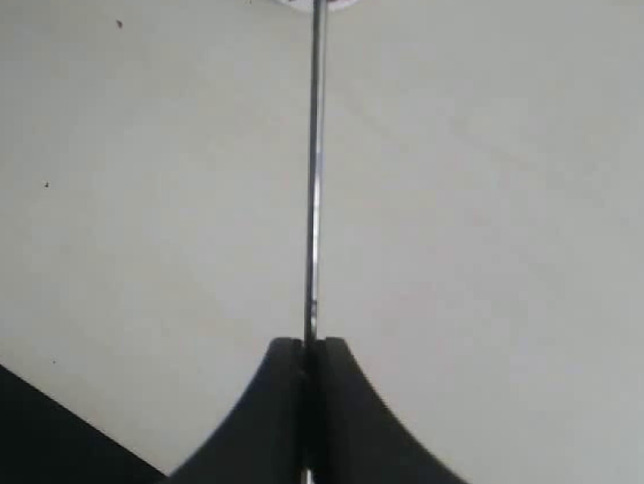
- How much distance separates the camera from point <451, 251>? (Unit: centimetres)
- approx. 24.6 cm
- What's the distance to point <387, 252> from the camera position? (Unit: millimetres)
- approx. 249 mm
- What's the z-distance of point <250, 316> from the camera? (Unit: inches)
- approx. 10.2 in
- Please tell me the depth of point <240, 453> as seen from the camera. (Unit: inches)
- approx. 3.0 in
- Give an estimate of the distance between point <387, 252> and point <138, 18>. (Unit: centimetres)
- approx. 15.0 cm
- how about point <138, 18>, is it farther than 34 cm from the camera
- no
